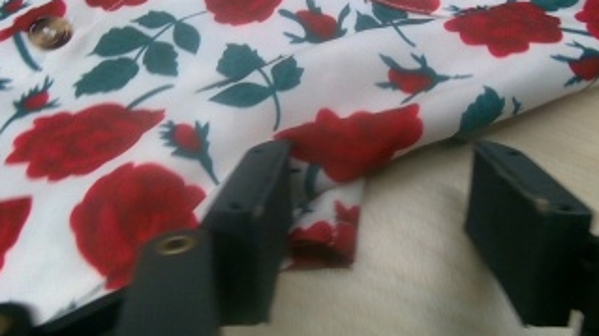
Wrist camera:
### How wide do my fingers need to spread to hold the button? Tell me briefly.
Maybe 15 mm.

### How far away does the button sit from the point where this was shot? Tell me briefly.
Somewhere near 144 mm.

